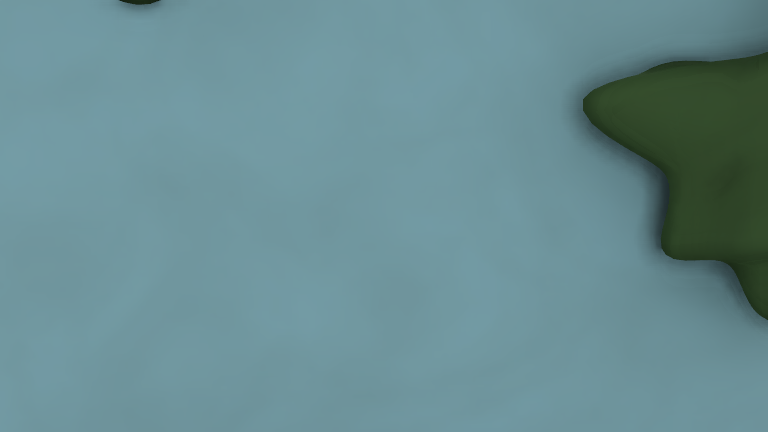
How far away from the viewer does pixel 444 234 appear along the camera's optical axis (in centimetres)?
132.5

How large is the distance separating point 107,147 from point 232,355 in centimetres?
43.1

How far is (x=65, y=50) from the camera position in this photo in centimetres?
123.5

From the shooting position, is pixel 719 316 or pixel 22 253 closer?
pixel 22 253

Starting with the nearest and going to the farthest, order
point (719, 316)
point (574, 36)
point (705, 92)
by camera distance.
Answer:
point (705, 92) < point (574, 36) < point (719, 316)

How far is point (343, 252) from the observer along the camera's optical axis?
1315 millimetres

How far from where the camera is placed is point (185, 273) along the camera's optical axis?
1298mm

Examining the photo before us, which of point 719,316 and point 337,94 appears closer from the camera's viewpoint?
point 337,94

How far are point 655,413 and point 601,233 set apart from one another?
0.373 metres

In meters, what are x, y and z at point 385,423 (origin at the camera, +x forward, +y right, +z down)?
(1.362, 0.003, 0.390)

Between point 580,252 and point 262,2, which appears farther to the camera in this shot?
point 580,252

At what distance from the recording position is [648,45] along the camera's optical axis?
1309 millimetres

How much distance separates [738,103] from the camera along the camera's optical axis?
3.934 feet

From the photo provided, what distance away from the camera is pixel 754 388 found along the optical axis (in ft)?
4.624

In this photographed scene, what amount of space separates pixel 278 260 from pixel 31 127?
1.578ft

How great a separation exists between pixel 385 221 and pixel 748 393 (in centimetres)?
78.8

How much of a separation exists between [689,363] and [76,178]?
118.4 centimetres

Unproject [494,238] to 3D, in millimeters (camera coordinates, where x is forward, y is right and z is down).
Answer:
(1333, 203, 41)

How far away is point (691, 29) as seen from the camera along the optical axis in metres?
1.311

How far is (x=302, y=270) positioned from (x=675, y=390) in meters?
0.754

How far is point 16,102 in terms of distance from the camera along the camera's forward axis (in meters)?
1.240

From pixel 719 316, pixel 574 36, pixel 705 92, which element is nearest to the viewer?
pixel 705 92

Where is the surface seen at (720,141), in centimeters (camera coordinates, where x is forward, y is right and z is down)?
(121.8, 56.6, -12.5)
